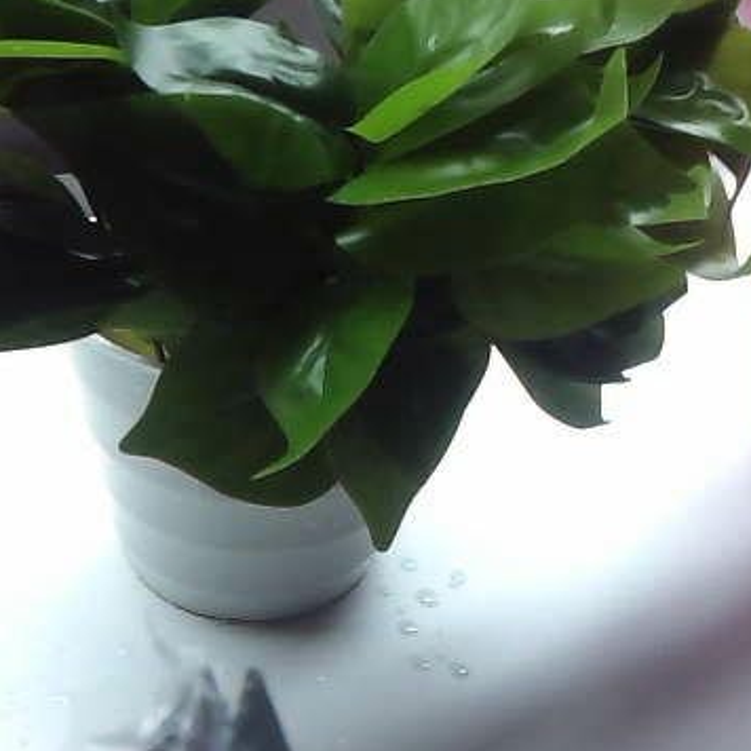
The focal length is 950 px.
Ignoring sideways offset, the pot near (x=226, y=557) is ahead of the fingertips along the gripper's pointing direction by 0.210 metres.
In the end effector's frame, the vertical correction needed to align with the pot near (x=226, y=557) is 0.175 metres down.
